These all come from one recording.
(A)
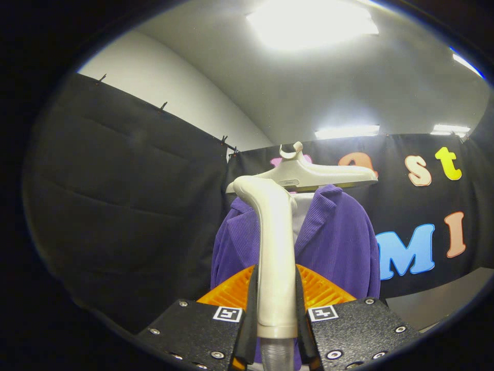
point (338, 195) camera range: 11.5 inches.
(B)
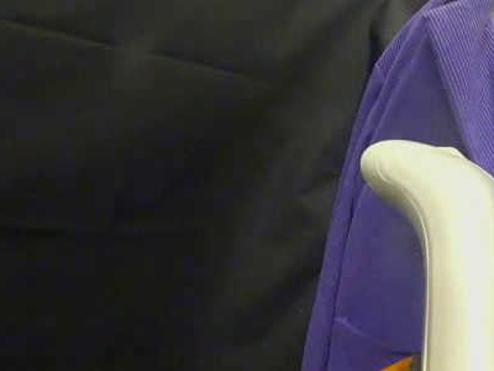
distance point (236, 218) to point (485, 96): 25.7 inches.
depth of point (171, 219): 31.2 inches.
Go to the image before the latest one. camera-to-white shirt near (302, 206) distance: 12.6 inches.
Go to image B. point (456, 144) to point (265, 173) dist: 25.0 inches.
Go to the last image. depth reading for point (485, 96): 9.6 inches.
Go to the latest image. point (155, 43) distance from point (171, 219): 14.5 inches.
